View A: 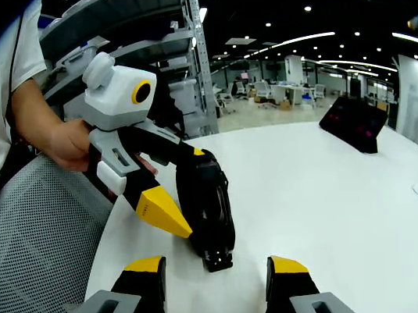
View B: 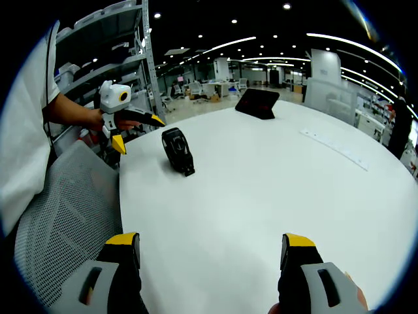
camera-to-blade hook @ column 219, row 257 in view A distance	13.8cm
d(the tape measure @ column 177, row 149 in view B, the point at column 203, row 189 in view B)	9.7cm
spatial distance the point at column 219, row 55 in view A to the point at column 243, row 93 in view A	175.0cm
